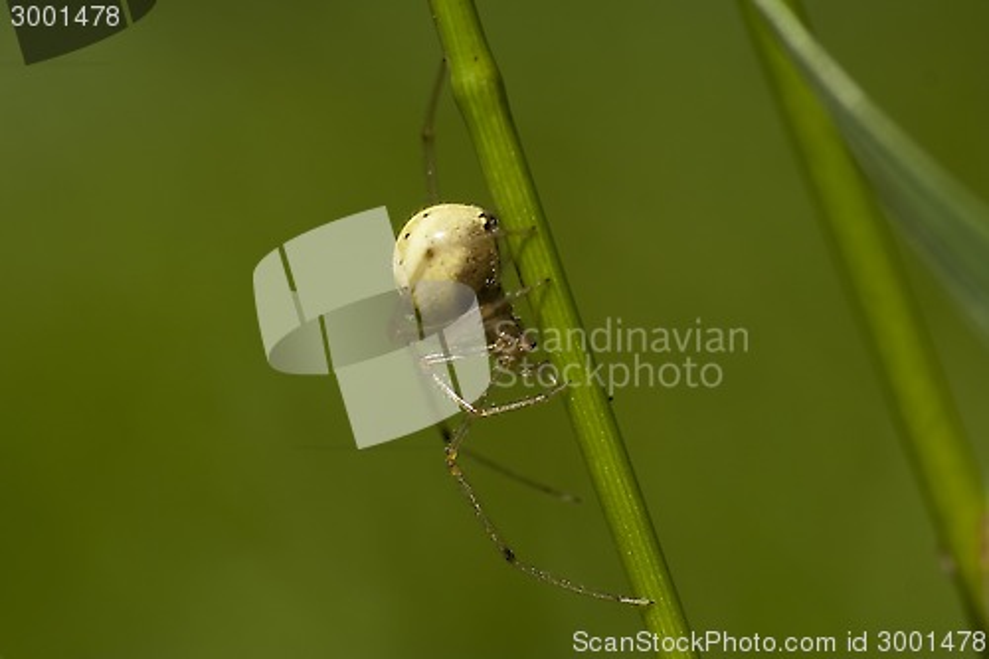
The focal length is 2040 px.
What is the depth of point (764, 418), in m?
0.101
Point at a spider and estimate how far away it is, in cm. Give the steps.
Pixel: (503, 329)
Edges: (440, 68), (546, 582)
Size in pixels = sqrt((546 - 440)^2 + (582 - 68)^2) = 525 px
Real size ≈ 1.8 cm
Distance = focal length * real size / size in pixels = 2040 * 1.8 / 525 = 7.0 cm
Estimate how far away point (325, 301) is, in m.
0.072
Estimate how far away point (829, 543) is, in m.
0.097
